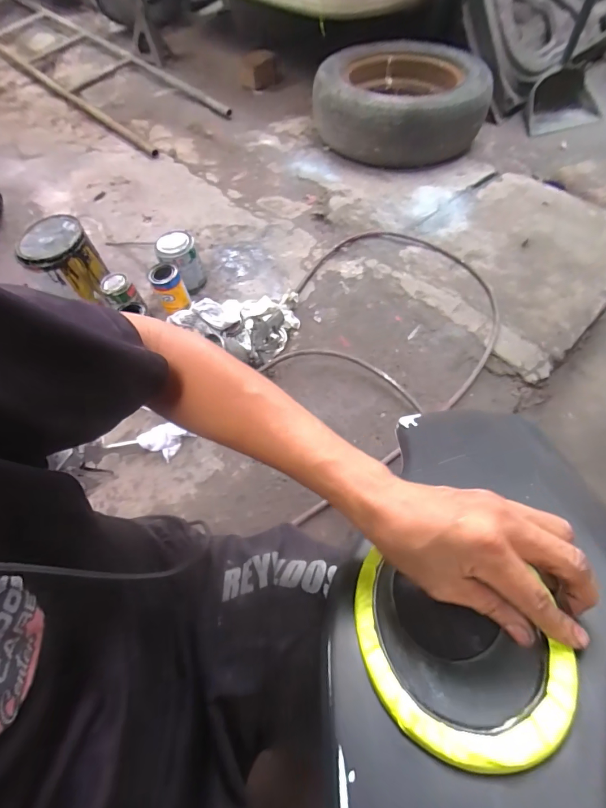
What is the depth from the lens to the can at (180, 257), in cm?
103.0
